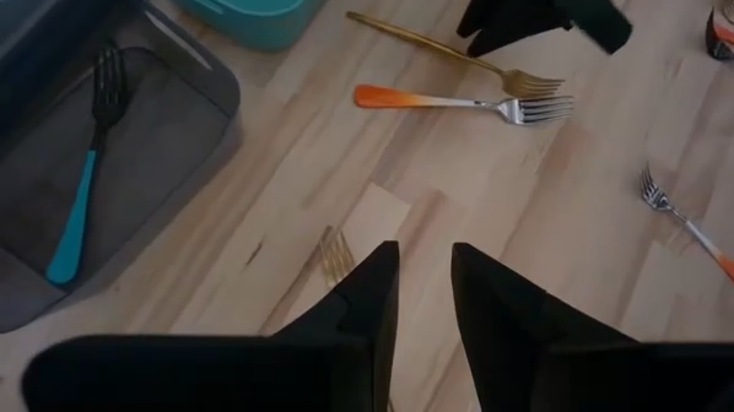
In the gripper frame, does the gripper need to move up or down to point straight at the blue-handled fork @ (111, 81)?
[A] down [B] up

B

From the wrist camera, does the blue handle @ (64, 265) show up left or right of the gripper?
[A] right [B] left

B

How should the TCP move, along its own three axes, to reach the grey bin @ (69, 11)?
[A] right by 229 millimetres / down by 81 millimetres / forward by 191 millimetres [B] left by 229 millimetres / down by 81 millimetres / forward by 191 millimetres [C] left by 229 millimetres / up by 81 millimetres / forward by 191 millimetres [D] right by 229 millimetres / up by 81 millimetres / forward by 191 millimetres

C

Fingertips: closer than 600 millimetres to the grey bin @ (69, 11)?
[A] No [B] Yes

B

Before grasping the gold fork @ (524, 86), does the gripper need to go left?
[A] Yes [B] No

B

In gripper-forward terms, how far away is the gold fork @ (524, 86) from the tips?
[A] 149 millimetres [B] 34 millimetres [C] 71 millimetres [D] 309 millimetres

D

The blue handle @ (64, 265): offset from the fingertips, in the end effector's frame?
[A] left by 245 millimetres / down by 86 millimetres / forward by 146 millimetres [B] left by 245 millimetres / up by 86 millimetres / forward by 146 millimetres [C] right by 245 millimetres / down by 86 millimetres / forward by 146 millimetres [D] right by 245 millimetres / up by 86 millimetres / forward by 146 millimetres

A

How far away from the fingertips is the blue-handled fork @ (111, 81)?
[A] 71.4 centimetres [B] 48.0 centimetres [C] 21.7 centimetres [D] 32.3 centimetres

D

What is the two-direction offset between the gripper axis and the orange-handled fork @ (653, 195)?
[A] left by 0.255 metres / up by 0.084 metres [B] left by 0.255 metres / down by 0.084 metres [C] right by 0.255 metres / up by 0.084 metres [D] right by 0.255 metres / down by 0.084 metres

D

